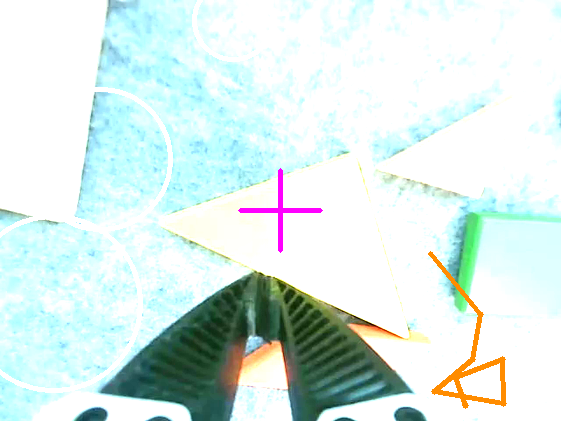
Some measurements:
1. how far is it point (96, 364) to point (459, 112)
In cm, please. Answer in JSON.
{"answer_cm": 16.1}
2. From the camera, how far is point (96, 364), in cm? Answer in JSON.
{"answer_cm": 15.3}
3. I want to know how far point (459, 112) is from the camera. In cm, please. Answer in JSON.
{"answer_cm": 13.1}
